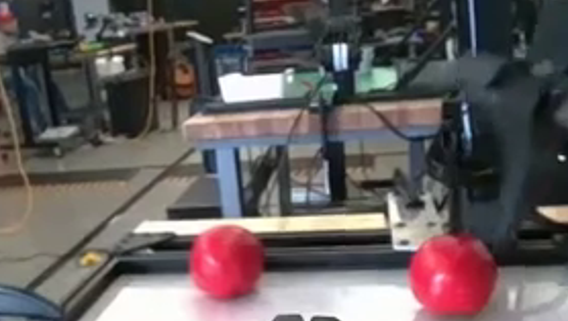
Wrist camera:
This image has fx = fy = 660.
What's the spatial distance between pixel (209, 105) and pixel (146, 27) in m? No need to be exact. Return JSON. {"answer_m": 3.4}
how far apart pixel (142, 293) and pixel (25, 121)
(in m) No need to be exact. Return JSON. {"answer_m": 4.9}
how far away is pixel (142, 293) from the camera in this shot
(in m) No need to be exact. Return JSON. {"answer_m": 0.6}
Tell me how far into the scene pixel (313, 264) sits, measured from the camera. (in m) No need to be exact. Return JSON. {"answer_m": 0.7}
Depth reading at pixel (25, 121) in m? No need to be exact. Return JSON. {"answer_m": 5.1}
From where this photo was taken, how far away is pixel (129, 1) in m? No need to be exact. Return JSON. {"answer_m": 5.1}
